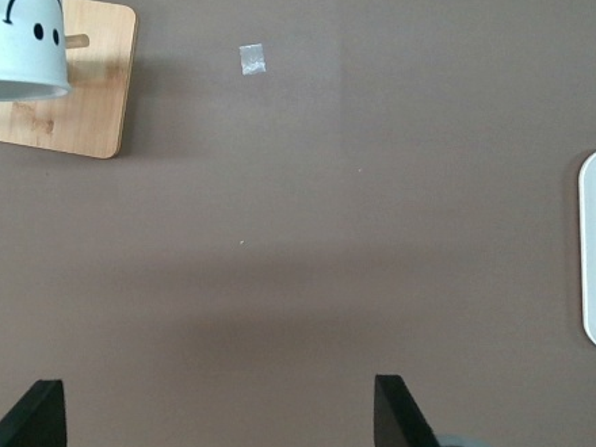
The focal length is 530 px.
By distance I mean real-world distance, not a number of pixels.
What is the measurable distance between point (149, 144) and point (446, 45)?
0.327 metres

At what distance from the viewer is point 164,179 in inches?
21.56

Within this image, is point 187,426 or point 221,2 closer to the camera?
point 221,2

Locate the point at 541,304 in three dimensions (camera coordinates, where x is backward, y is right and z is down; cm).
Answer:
(-58.7, 25.9, 8.5)

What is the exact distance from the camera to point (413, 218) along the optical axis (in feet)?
1.864

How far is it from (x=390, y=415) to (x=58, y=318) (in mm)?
514

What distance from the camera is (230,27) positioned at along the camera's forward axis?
0.531 meters

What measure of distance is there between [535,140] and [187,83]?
14.57 inches

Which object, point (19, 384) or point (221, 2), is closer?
point (221, 2)

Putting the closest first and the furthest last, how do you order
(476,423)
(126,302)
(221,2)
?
(221,2)
(126,302)
(476,423)

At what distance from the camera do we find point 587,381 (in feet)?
1.973

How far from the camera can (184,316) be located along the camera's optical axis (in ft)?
1.863

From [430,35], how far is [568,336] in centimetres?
35.4

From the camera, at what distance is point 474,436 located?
60.3 centimetres

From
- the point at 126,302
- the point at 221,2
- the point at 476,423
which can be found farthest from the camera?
the point at 476,423

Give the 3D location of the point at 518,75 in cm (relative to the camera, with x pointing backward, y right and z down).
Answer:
(-55.5, 22.8, -15.5)

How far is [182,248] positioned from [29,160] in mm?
190

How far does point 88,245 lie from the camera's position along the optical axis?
1.811 ft

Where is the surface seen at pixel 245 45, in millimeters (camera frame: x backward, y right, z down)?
(-535, -55, -186)

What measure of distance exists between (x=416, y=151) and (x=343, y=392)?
272mm

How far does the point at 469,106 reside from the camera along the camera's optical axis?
55.6 centimetres

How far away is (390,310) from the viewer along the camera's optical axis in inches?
22.82
